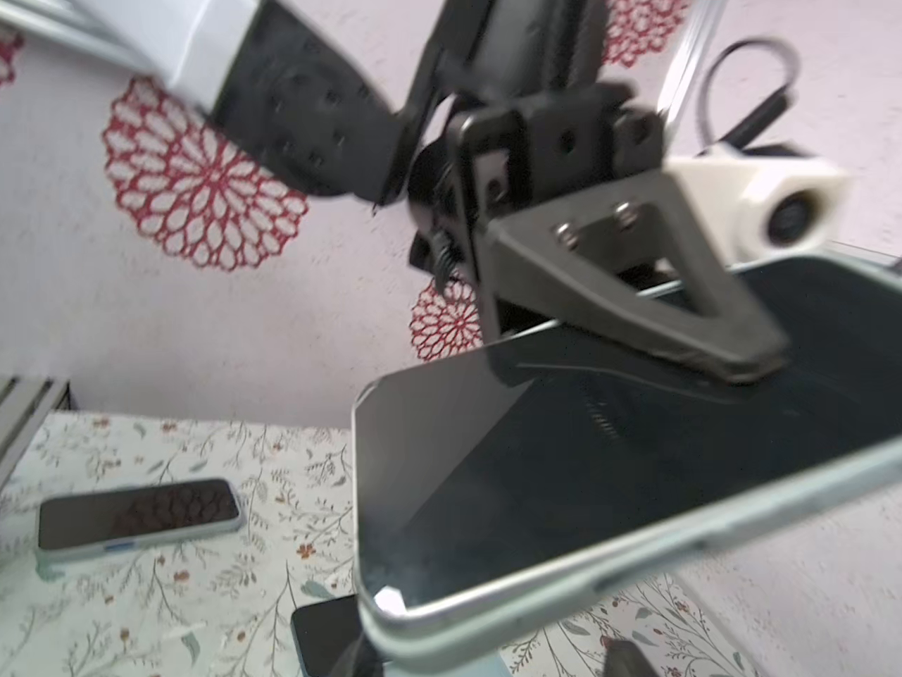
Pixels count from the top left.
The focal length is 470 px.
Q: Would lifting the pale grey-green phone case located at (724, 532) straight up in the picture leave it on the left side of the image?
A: No
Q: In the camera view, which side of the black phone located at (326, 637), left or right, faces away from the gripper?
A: Left
